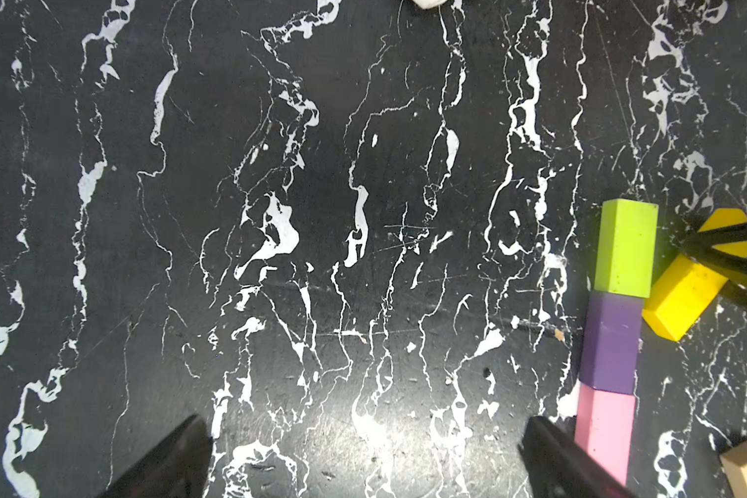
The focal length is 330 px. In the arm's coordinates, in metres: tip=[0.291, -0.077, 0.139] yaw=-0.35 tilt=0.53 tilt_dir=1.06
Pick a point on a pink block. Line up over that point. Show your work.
Pink block: at (605, 409)
Going straight down, the gripper lands at: (355, 338)
Offset right in the picture ≈ 0.165 m
Offset up in the picture ≈ -0.043 m
Picture right, in the arm's axes = (cos(yaw), sin(yaw)) = (cos(-0.35), sin(-0.35)) = (0.939, -0.343)
Picture up, in the arm's axes = (-sin(yaw), cos(yaw)) = (0.343, 0.939)
Move = offset right × picture right + offset up × picture up = 0.165 × (0.939, -0.343) + (-0.043) × (0.343, 0.939) = (0.140, -0.097) m
New position = tip + move = (0.291, -0.077) + (0.140, -0.097) = (0.431, -0.174) m
Length of the move = √(0.140² + (-0.097)²) = 0.170 m
Lined up before the move (within 0.02 m)? 0.170 ≥ 0.02, so no
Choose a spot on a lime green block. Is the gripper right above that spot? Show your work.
Lime green block: at (628, 222)
Going straight down, the gripper lands at: (355, 338)
Offset right in the picture ≈ 0.184 m
Offset up in the picture ≈ 0.074 m
Picture right, in the arm's axes = (cos(yaw), sin(yaw)) = (cos(-0.35), sin(-0.35)) = (0.939, -0.343)
Picture up, in the arm's axes = (-sin(yaw), cos(yaw)) = (0.343, 0.939)
Move = offset right × picture right + offset up × picture up = 0.184 × (0.939, -0.343) + 0.074 × (0.343, 0.939) = (0.198, 0.006) m
New position = tip + move = (0.291, -0.077) + (0.198, 0.006) = (0.489, -0.071) m
Length of the move = √(0.198² + 0.006²) = 0.198 m
Lined up (within 0.02 m)? 0.198 ≥ 0.02, so no
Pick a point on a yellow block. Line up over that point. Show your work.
Yellow block: at (687, 288)
Going straight down, the gripper lands at: (355, 338)
Offset right in the picture ≈ 0.220 m
Offset up in the picture ≈ 0.032 m
Picture right, in the arm's axes = (cos(yaw), sin(yaw)) = (cos(-0.35), sin(-0.35)) = (0.939, -0.343)
Picture up, in the arm's axes = (-sin(yaw), cos(yaw)) = (0.343, 0.939)
Move = offset right × picture right + offset up × picture up = 0.220 × (0.939, -0.343) + 0.032 × (0.343, 0.939) = (0.218, -0.045) m
New position = tip + move = (0.291, -0.077) + (0.218, -0.045) = (0.509, -0.122) m
Length of the move = √(0.218² + (-0.045)²) = 0.223 m
Lined up before the move (within 0.02 m)? 0.223 ≥ 0.02, so no
